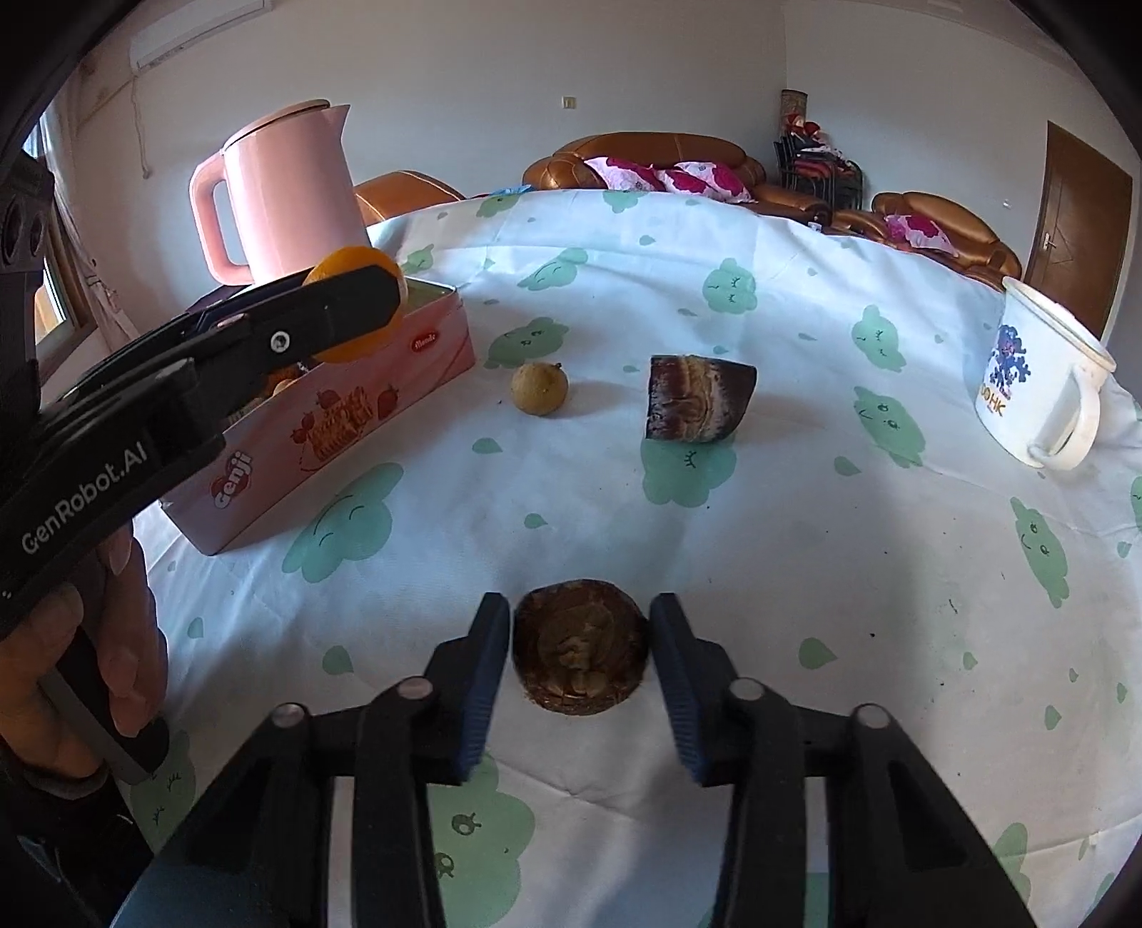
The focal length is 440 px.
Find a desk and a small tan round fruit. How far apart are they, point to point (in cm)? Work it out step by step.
Desk: at (820, 542), depth ≈ 14.8 cm
Small tan round fruit: at (539, 385), depth ≈ 20.0 cm
Gap across the image ≈ 12.9 cm
Depth gap = 20.0 - 14.8 = 5.2 cm
Straight-line distance = sqrt(gap across the image^2 + depth gap^2) = sqrt(12.9^2 + 5.2^2) = 13.9 cm
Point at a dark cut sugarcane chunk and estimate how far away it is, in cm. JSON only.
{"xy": [696, 399], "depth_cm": 16.5}
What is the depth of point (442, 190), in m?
1.098
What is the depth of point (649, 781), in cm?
10.0
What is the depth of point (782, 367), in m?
0.228
